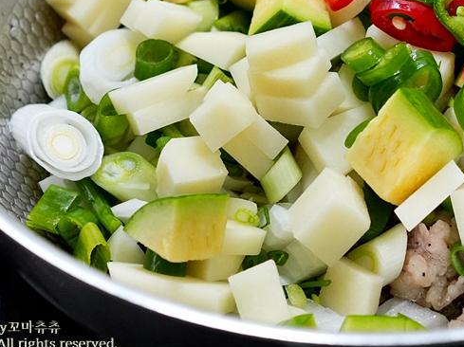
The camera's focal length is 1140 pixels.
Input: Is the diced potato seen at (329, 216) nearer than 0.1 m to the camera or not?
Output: no
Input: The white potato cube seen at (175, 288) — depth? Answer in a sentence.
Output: In this image, the depth of the white potato cube seen at (175, 288) is roughly 0.250 m.
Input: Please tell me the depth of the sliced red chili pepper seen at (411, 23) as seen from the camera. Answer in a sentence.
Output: Judging by eye, the sliced red chili pepper seen at (411, 23) is 0.277 m from the camera.
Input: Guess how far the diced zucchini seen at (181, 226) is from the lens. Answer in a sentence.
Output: The camera is separated from the diced zucchini seen at (181, 226) by 0.249 m.
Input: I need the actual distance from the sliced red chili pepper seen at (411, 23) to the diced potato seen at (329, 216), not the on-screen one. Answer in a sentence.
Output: Measured point to point, the sliced red chili pepper seen at (411, 23) and the diced potato seen at (329, 216) are 0.054 m apart.
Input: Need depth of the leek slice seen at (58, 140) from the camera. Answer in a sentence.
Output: The image puts the leek slice seen at (58, 140) at a depth of 0.276 m.
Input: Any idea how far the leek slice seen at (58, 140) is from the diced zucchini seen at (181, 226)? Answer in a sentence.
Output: Between the leek slice seen at (58, 140) and the diced zucchini seen at (181, 226), the distance is 0.046 m.
